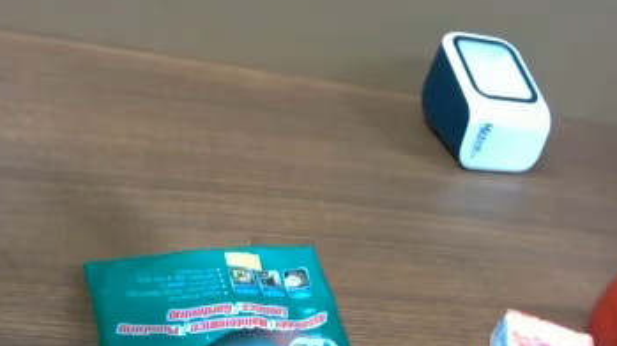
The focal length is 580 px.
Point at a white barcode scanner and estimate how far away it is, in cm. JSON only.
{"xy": [485, 105], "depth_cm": 50.6}
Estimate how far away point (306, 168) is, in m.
0.475
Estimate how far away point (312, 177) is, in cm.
46.7
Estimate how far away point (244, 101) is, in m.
0.549
